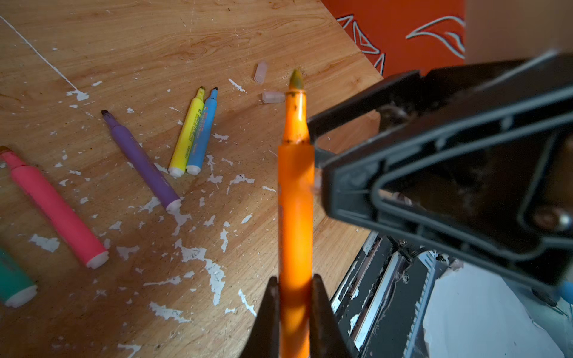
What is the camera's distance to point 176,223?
208 millimetres

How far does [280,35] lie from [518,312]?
69.4 centimetres

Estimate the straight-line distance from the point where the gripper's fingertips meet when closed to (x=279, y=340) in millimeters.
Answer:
34

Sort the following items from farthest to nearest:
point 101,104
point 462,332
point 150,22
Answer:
point 462,332 → point 150,22 → point 101,104

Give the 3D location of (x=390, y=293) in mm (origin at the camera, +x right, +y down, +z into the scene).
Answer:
(142, 163, 288)

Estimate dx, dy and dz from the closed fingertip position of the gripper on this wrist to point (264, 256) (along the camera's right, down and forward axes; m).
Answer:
(-0.031, 0.040, 0.139)

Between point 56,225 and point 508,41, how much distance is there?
0.305 meters

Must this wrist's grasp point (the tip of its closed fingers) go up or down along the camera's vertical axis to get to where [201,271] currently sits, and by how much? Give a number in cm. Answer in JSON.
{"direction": "down", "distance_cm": 4.3}

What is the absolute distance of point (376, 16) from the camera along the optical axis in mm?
533

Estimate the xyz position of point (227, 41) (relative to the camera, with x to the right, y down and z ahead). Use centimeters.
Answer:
(-10.5, -20.2, 33.0)

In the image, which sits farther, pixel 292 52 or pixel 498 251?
pixel 292 52

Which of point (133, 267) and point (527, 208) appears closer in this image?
point (527, 208)

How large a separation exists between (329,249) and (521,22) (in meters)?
0.249

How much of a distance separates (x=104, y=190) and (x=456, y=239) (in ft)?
0.871

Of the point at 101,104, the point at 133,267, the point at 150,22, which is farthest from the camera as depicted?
the point at 150,22

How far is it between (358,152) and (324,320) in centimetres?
5.2

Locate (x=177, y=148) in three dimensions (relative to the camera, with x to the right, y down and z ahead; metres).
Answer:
(-0.128, -0.025, 0.224)

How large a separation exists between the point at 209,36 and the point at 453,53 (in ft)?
1.763

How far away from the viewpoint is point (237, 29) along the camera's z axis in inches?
13.78

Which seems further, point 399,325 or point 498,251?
point 399,325

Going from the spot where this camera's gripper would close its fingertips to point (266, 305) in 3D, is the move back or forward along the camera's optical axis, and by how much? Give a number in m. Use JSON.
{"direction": "back", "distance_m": 0.024}

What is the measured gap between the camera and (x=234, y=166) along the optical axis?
0.843 ft

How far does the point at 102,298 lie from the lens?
0.167 meters

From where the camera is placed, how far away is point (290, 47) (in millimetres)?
395

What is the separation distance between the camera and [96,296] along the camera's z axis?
16.6cm

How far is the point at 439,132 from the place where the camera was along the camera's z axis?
0.052 meters

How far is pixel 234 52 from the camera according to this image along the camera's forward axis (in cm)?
32.7
